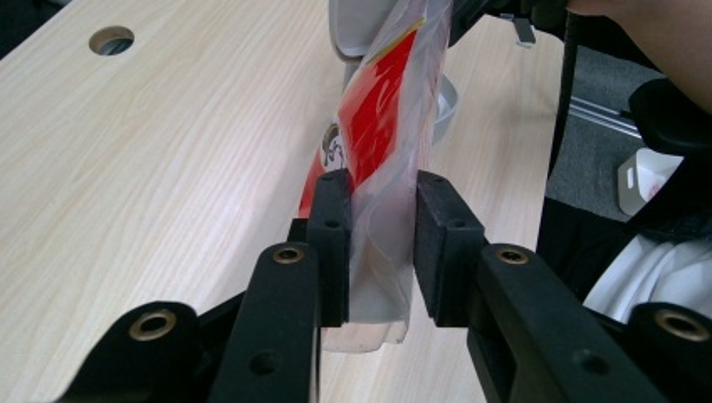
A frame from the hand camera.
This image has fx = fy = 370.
the surface at [168, 178] depth (from camera): 35.0 centimeters
measured depth of the surface at [215, 173]: 35.5 centimeters
camera-to-surface at [385, 204] distance: 10.1 centimeters
the surface at [108, 264] to the surface at [215, 173] straight line: 12.0 centimeters
more distant: the surface at [79, 160] or the surface at [514, 282]: The surface at [79, 160]
the surface at [108, 264] z distance from camera: 31.0 centimeters
